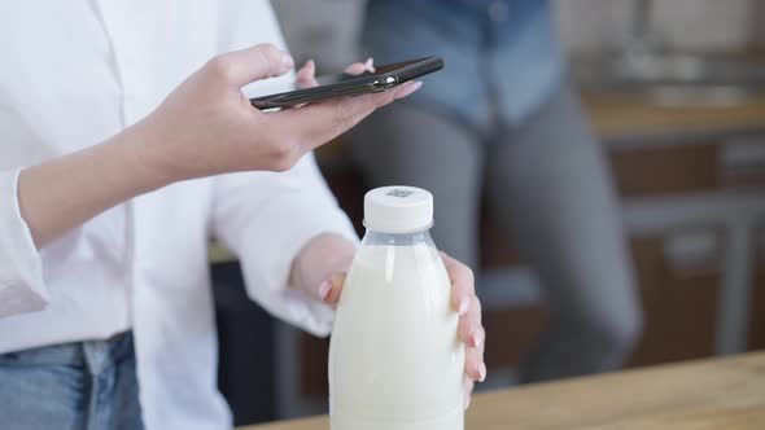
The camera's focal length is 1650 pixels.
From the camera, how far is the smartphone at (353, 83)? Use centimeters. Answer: 101.6 cm
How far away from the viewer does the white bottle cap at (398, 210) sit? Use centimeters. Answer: 95.8 cm
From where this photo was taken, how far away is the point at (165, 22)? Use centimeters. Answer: 125.7 cm
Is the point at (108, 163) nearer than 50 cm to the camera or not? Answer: no
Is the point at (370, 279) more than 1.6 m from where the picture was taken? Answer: no
